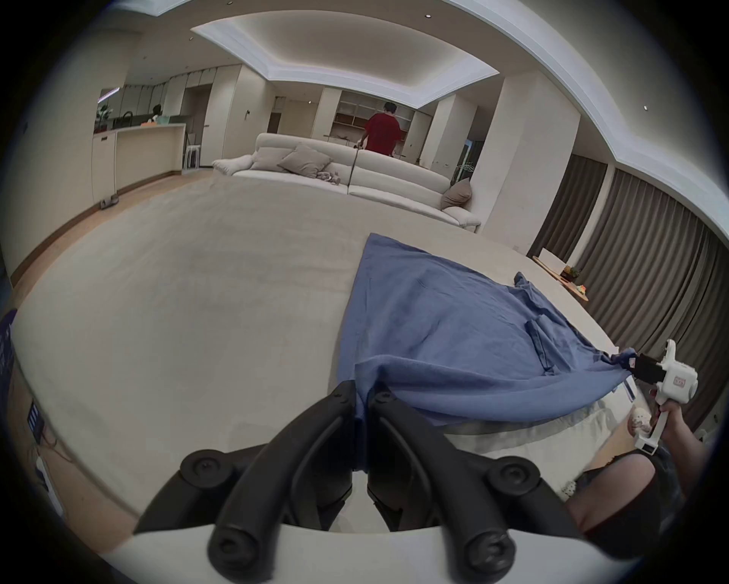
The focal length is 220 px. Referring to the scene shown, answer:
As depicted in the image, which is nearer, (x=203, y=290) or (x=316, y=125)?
(x=203, y=290)

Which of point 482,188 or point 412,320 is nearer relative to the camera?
point 412,320

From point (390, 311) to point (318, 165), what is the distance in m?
2.12

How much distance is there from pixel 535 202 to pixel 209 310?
2658mm

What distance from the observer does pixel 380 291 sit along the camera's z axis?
297 mm

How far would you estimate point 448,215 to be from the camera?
211.6 centimetres

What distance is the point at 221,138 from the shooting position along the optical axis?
9.437ft

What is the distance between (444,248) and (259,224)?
0.52 m

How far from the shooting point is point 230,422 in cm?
13.5

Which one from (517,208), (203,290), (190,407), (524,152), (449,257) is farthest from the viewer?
(517,208)

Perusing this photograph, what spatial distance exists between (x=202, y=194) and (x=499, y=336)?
2.890ft

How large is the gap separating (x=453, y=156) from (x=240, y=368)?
414.5 cm

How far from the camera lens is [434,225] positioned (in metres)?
0.90

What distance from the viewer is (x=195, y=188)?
23.19 inches

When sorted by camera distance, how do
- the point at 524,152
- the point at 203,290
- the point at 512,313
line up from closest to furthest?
the point at 203,290, the point at 512,313, the point at 524,152

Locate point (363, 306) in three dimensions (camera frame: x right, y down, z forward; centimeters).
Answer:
(-0.2, 1.7, 26.3)

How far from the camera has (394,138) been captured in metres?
2.67

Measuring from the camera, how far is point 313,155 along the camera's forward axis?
6.035 ft

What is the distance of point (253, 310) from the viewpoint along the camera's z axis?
23.9 centimetres

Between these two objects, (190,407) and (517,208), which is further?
(517,208)

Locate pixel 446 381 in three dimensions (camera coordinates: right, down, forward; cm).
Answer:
(6.5, 7.1, 15.4)

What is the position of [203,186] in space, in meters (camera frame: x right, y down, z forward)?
(-0.626, -0.413, 0.615)

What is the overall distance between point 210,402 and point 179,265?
0.776 feet
